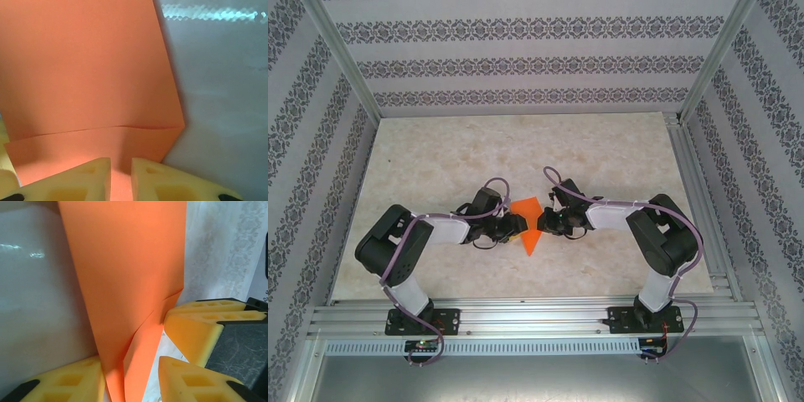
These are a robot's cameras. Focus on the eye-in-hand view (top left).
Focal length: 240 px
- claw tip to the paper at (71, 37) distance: 2.1 inches
